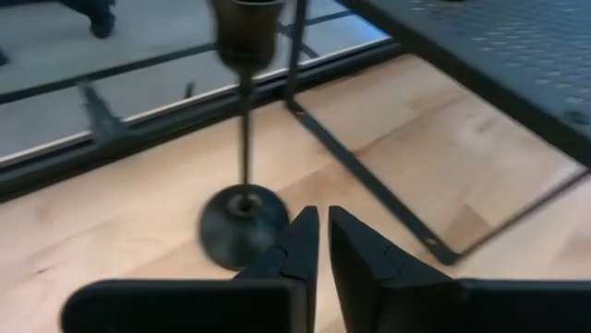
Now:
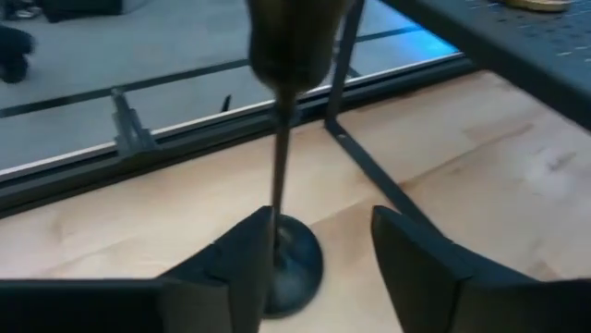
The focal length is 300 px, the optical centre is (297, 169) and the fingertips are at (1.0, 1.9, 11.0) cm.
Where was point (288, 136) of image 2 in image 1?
[249, 116]
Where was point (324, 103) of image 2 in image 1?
[282, 84]
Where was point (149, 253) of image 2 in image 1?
[134, 228]
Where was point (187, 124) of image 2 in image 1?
[157, 110]
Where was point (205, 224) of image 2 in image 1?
[182, 199]
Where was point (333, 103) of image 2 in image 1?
[291, 84]
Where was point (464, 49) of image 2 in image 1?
[392, 34]
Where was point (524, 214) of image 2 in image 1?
[457, 169]
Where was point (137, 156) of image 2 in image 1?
[112, 143]
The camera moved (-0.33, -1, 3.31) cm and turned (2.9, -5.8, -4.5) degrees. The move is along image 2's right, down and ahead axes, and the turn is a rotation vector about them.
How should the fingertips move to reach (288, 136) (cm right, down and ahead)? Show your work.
Match in image 1: (249, 116)
Lens distortion: small
With the camera's turn undone = (249, 116) rotated by (-2.9, 5.8, 4.5) degrees = (284, 130)
Disparity in y = 130 - 136 = -6 px, too small to triangulate
Estimated depth ~ 11.8 cm
Right of the camera = (x - centre x) * depth / focal length = (288 - 297) * 11.8 / 300 = -0.4 cm
Down from the camera = (y - centre y) * depth / focal length = (136 - 169) * 11.8 / 300 = -1.3 cm
Offset = (right, down, depth) - fingertips = (-0.4, -1.3, 11.8) - (1.0, 1.9, 11.0) = (-1.4, -3.2, 0.8) cm
Would closing now pinch that exact spot? no
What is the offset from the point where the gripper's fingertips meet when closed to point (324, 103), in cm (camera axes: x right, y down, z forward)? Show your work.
Match in image 1: (282, 84)
Lens distortion: small
With the camera's turn undone = (282, 84) rotated by (-2.9, 5.8, 4.5) degrees = (318, 100)
Disparity in x = 318 - 324 = -6 px, too small to triangulate
Estimated depth ~ 31.3 cm
Right of the camera = (x - centre x) * depth / focal length = (324 - 297) * 31.3 / 300 = 2.8 cm
Down from the camera = (y - centre y) * depth / focal length = (103 - 169) * 31.3 / 300 = -6.9 cm
Offset = (right, down, depth) - fingertips = (2.8, -6.9, 31.3) - (1.0, 1.9, 11.0) = (1.8, -8.8, 20.3) cm
Would closing now pinch that exact spot? no
